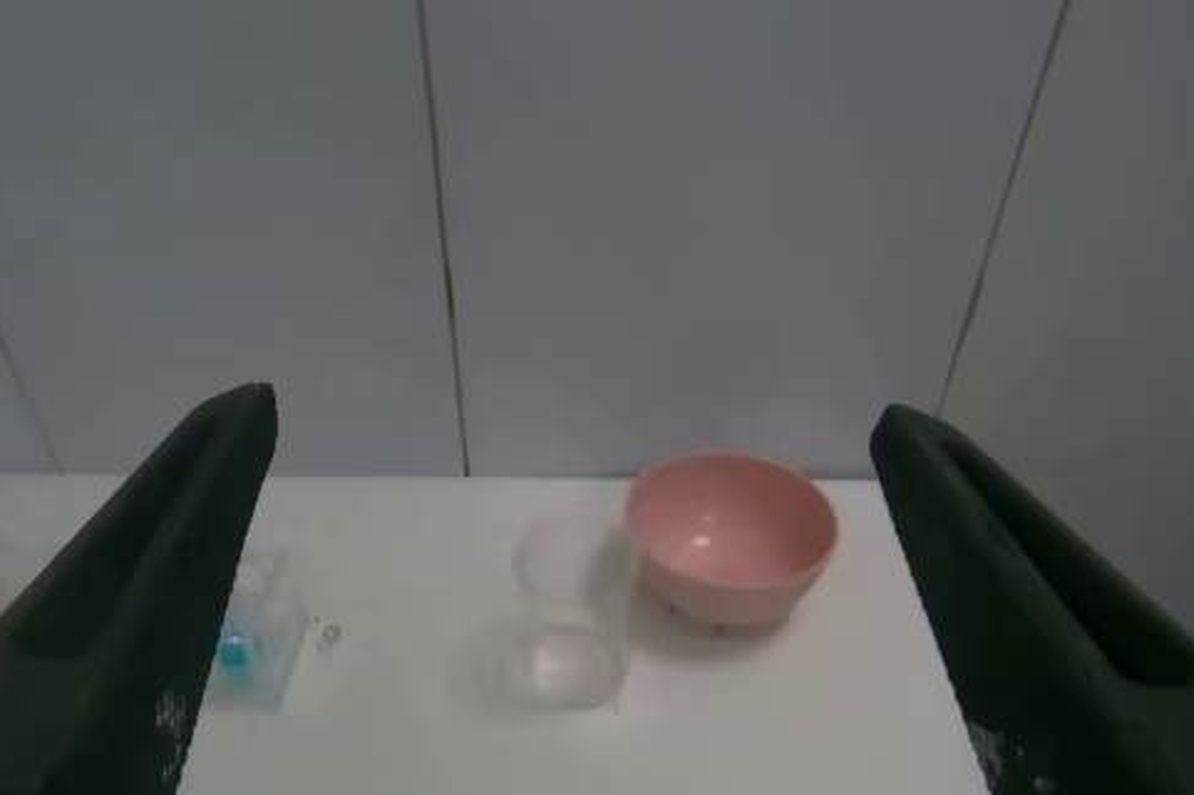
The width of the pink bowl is 5.5 inches.
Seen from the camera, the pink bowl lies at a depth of 24.5 inches.
